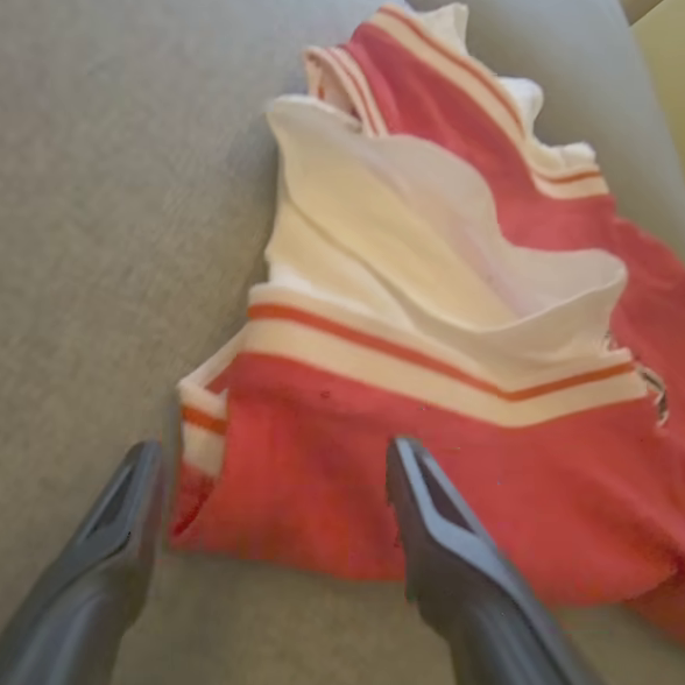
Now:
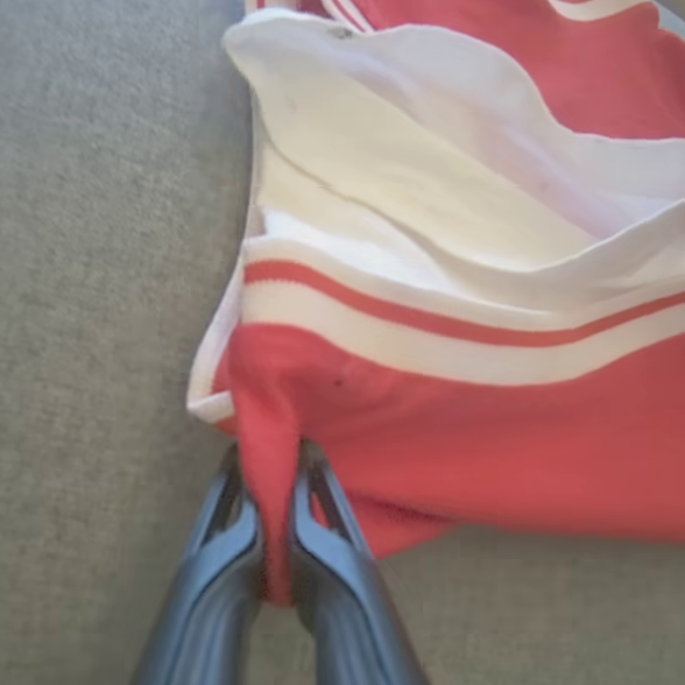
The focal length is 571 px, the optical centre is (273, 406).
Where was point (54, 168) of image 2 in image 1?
[111, 350]
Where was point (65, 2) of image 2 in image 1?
[167, 190]
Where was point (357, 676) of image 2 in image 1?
on the gripper
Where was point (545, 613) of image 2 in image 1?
out of view
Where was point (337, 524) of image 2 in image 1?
on the gripper
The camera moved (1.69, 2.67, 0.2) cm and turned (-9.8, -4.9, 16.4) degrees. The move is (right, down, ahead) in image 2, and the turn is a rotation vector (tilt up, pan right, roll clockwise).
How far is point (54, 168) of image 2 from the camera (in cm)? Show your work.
Same point in image 1: (111, 350)
Lens distortion: small
With the camera's turn undone = (111, 350) rotated by (9.8, 4.9, -16.4) degrees = (136, 294)
Disparity in y = 294 - 168 = 126 px
Pixels from centre = 294 - 406 = -112 px
Depth = (focal length × move down - pixels from centre × move ahead) / disparity = (571 × 2.67 - (-112) × 0.2) / 126 = (1524.57 - (-22.4)) / 126 = 1546.97 / 126 = 12.3 cm
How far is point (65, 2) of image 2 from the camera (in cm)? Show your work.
Same point in image 1: (167, 190)
Lens distortion: too large to triangulate
Estimated depth ≈ 13.4 cm
